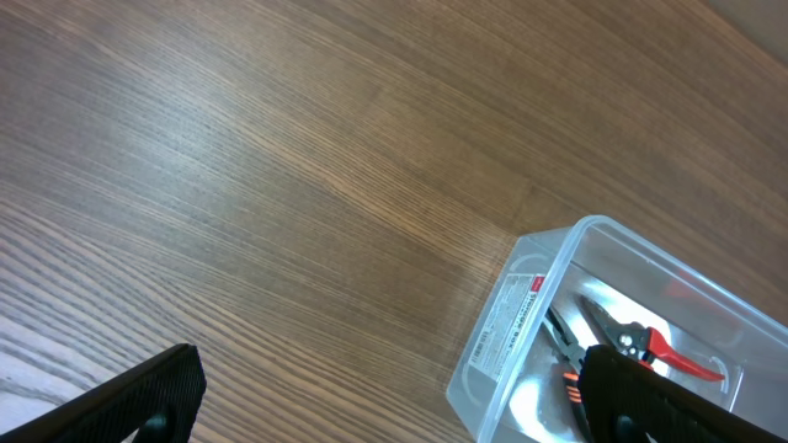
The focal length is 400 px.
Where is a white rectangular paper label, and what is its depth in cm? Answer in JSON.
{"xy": [521, 287], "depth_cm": 29.4}
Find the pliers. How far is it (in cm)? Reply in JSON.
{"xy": [638, 342], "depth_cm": 36.8}
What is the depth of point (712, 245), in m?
0.413
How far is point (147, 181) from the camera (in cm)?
30.1
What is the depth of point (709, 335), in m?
0.393
